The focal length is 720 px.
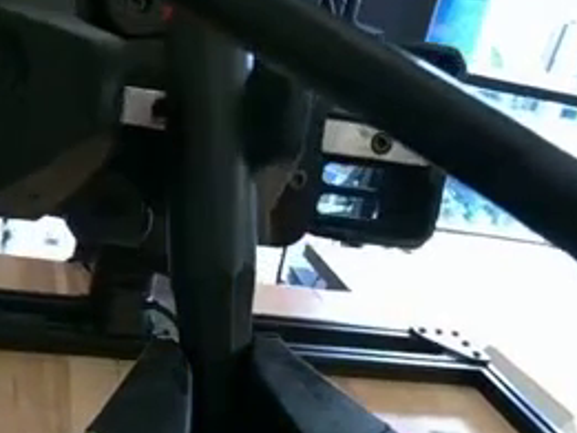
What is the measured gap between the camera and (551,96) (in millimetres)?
3932

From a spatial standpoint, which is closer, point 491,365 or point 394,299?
point 491,365

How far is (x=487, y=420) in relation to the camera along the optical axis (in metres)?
0.692

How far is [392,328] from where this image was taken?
2.580ft

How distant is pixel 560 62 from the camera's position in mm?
3923

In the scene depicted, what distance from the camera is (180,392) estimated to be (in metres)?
0.083

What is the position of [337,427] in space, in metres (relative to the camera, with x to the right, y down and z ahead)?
(0.005, 0.022, 0.076)

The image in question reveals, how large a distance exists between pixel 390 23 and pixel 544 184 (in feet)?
11.739

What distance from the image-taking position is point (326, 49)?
6.8 centimetres

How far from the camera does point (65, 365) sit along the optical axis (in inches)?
22.49

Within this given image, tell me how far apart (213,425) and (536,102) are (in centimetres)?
407.2

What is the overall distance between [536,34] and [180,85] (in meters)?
4.039

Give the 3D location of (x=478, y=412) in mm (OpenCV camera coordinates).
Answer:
(172, 183, 702)

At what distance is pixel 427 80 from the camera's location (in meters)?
0.068

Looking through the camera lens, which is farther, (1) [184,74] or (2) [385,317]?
(2) [385,317]

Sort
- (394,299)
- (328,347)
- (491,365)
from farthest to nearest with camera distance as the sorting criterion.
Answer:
(394,299)
(491,365)
(328,347)

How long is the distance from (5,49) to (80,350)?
49.0cm

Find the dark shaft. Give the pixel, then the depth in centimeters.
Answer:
(202, 325), 9.6 centimeters
